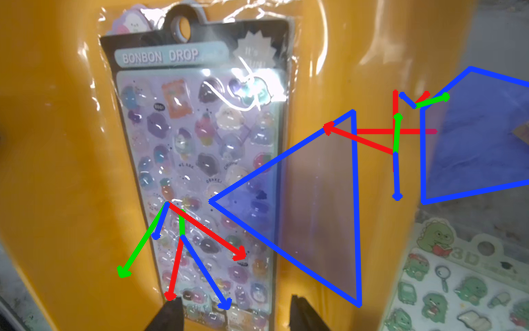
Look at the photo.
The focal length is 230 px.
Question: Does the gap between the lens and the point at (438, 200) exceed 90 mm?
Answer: Yes

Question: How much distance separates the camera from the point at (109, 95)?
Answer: About 112 mm

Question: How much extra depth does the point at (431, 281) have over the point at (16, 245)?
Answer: About 99 mm

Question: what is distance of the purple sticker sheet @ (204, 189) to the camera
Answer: About 125 mm

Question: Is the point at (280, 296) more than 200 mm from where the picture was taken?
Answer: No

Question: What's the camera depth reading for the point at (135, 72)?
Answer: About 105 mm

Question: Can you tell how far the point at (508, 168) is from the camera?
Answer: About 202 mm

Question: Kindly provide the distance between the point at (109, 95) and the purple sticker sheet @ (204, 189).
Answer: About 67 mm

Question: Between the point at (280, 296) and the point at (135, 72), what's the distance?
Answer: About 147 mm

